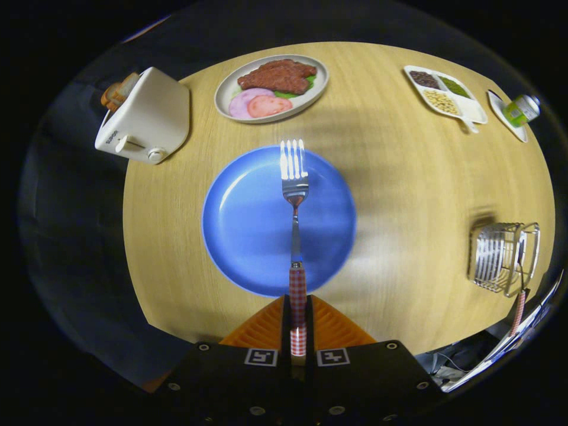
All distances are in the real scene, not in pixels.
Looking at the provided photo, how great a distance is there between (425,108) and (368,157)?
0.529 ft

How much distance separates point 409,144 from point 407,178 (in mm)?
59

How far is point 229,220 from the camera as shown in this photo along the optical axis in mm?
269

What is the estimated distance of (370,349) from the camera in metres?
0.055

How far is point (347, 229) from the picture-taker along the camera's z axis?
220 millimetres

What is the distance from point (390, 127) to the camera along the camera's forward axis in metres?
0.223

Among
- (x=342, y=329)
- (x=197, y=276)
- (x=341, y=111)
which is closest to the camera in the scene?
(x=342, y=329)

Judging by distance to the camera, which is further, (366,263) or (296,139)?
(296,139)

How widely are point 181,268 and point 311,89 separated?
415mm

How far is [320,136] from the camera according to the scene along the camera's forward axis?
0.824 feet

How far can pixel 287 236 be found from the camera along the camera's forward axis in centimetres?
24.9

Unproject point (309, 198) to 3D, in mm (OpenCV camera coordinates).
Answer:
(32, -21, 241)

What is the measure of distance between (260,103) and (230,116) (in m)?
0.054

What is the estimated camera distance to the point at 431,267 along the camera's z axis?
0.201 meters

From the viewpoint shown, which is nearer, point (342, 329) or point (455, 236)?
point (342, 329)

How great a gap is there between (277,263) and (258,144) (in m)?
0.200

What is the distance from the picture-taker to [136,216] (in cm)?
34.4

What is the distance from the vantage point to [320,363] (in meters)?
0.051

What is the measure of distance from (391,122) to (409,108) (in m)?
0.054

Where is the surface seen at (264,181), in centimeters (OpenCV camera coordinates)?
(-2.7, -4.8, 25.8)

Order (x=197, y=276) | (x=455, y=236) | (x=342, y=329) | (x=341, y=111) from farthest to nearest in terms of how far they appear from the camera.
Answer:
1. (x=197, y=276)
2. (x=341, y=111)
3. (x=455, y=236)
4. (x=342, y=329)

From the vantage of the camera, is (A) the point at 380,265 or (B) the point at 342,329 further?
(A) the point at 380,265

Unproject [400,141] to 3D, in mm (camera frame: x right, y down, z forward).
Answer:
(161, -119, 219)
